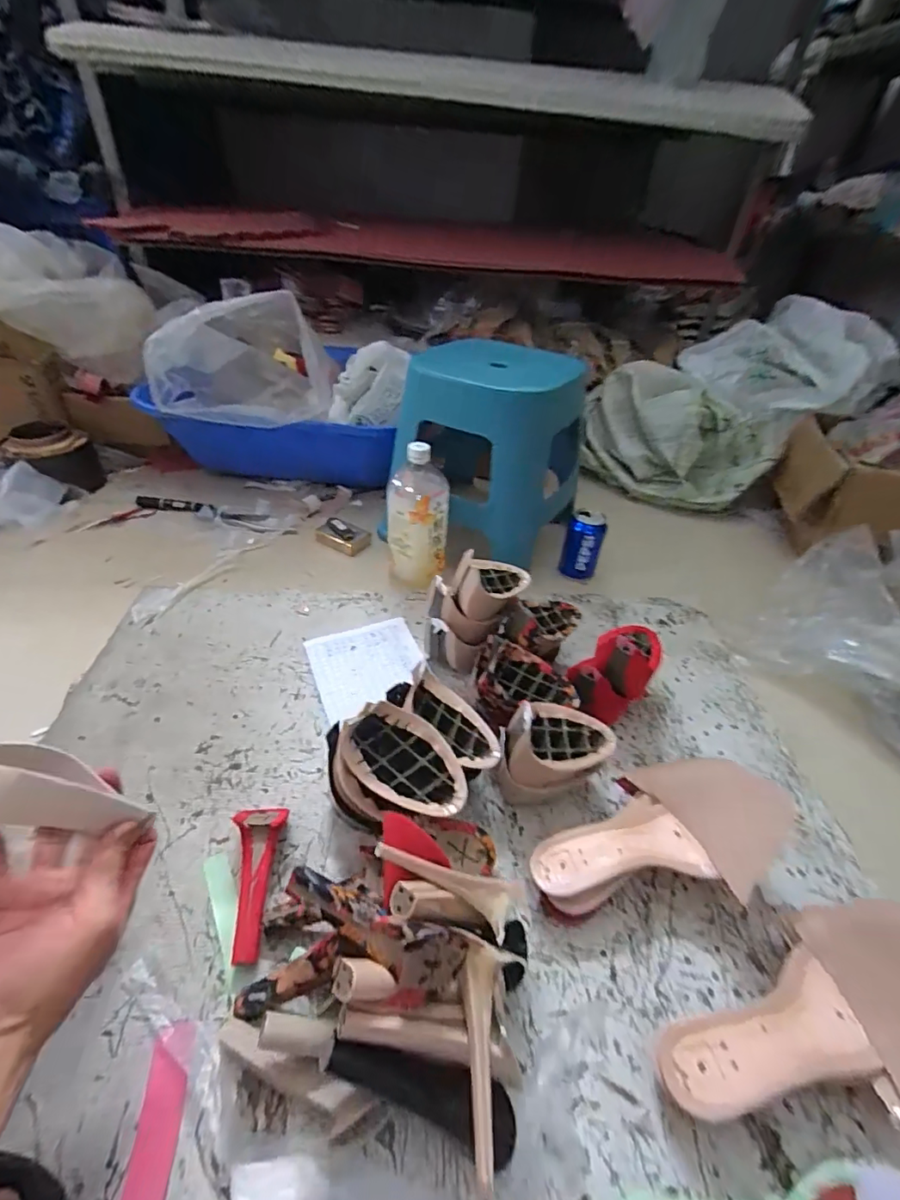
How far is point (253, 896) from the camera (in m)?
0.45
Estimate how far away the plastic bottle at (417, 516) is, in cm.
78.6
